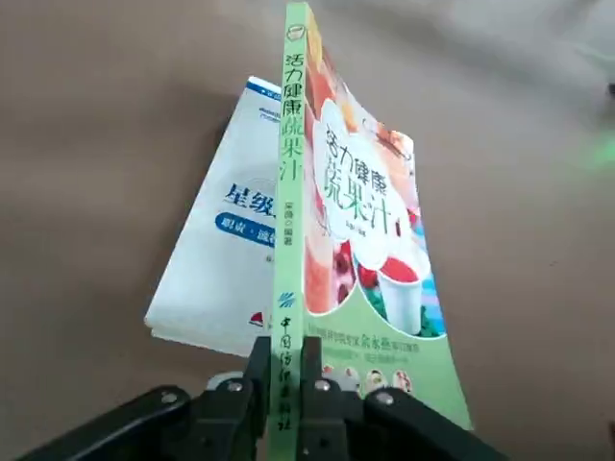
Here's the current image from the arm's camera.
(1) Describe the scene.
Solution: A black gripper holds a green book with Chinese text and pictures of drinks on its cover. A white book with blue lettering lies behind it on a plain brownish surface. A faint green glow shows at the right edge.
(2) How far away does pixel x=504, y=223 sit from the point where this was shot? (in millimeters)
Solution: 430 mm.
(3) What's the depth to the colourful book near x=366, y=222? (in millimeters)
Solution: 244 mm.
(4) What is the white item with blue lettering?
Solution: A book.
(5) How far back from the lens is pixel x=544, y=23? (in millimeters)
Solution: 802 mm.
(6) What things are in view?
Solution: Two books and a black gripper are in view above a brownish surface.
